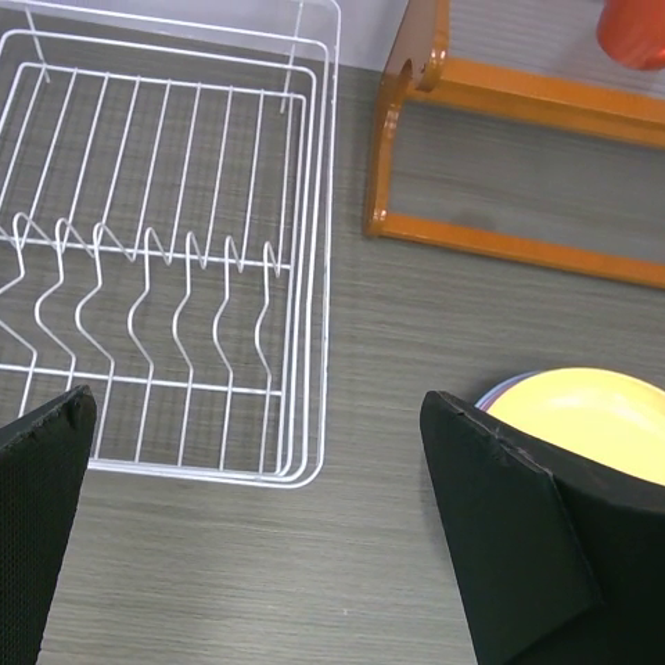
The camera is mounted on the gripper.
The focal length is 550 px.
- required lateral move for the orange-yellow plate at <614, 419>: right
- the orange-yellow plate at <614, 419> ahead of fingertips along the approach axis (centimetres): 14
